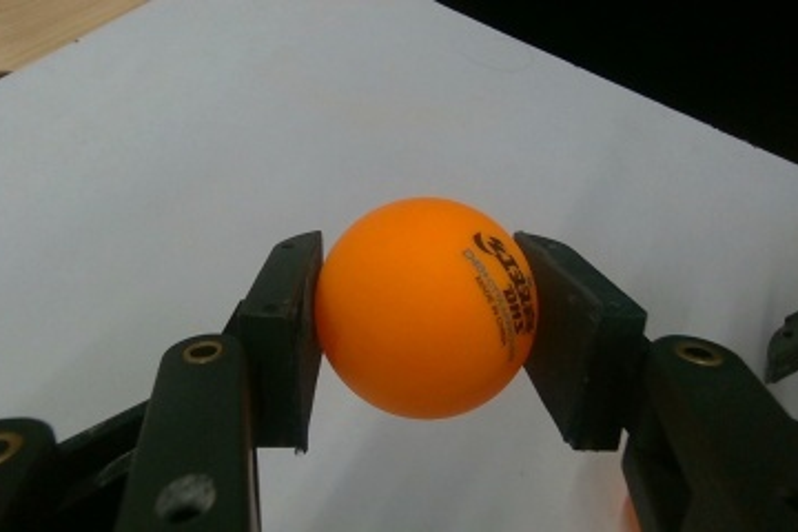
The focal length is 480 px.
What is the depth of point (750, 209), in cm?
27.9
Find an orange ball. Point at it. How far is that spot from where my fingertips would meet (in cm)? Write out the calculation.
Where the fingertips would meet: at (411, 293), depth ~ 11.2 cm
Orange ball: at (424, 289), depth ~ 8.1 cm
Forward = object depth - fingertip depth = 8.1 - 11.2 = -3.1 cm
Right of the fingertips ~ -0.1 cm
Down from the fingertips ~ -0.3 cm
Straight-line distance = sqrt(forward**2 + right**2 + down**2) = sqrt((-3.1)**2 + (-0.1)**2 + (-0.3)**2) = 3.1 cm
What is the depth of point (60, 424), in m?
0.166
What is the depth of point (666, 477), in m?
0.069
